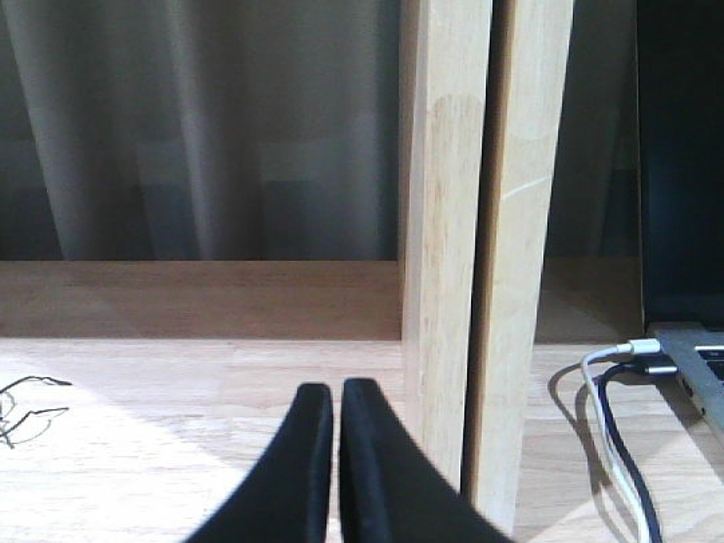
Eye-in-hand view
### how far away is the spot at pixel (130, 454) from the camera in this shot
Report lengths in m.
0.36m

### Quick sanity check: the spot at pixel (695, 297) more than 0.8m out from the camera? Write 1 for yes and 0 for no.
0

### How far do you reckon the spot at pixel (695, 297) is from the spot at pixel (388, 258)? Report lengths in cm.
26cm

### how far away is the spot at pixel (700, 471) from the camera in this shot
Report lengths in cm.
34cm

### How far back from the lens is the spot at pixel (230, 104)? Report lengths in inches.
23in

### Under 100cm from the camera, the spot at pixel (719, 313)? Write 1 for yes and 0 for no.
1

